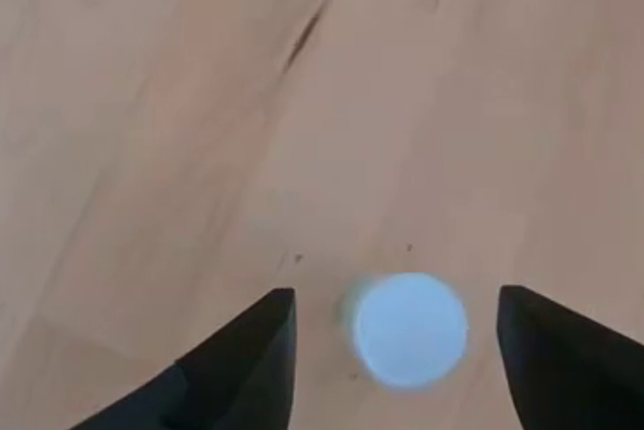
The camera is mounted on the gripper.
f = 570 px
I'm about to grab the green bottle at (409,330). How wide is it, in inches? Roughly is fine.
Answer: 1
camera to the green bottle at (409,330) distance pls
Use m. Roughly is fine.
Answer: 0.13
